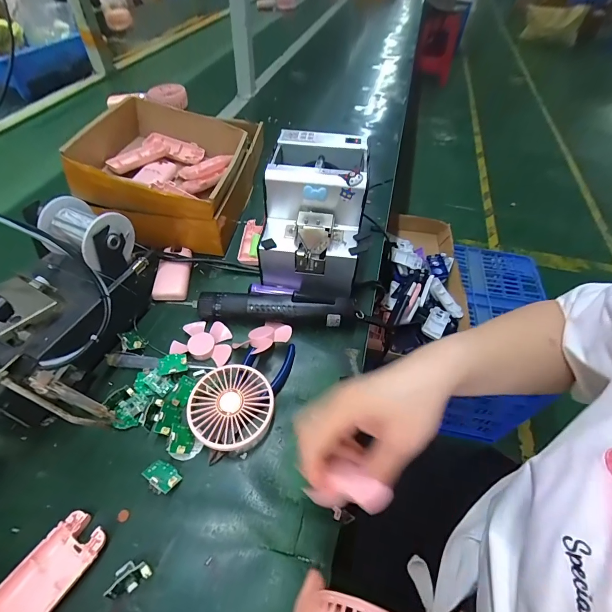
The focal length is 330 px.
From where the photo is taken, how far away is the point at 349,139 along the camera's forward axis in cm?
44.6

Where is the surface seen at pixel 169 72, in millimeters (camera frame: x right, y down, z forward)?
(-360, -616, 882)

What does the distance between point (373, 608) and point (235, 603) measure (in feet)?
0.358

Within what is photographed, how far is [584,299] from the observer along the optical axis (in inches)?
12.75

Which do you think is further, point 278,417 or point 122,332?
point 122,332

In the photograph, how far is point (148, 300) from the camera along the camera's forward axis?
43.7 cm

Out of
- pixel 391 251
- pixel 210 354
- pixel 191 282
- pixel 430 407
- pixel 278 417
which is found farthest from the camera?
pixel 391 251

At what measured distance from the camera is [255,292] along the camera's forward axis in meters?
0.438

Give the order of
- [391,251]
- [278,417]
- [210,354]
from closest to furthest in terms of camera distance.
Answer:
[278,417] → [210,354] → [391,251]

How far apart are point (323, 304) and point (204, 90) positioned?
31.10 inches

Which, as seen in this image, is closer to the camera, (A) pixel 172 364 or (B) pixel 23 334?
(B) pixel 23 334

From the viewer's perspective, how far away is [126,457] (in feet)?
1.080

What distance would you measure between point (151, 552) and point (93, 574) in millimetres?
44

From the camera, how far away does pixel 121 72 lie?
2.951 feet

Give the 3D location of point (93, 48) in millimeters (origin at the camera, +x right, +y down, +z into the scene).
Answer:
(-546, -662, 858)

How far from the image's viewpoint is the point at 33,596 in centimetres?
26.0

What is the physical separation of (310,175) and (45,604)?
45.5 centimetres

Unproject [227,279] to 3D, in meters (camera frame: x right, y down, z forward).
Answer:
(-0.114, -0.039, 0.487)

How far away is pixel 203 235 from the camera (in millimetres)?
507

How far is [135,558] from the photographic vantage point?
28.2 centimetres

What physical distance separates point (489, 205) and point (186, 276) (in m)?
2.091

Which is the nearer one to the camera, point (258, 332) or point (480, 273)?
point (258, 332)

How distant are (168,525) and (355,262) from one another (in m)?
0.328
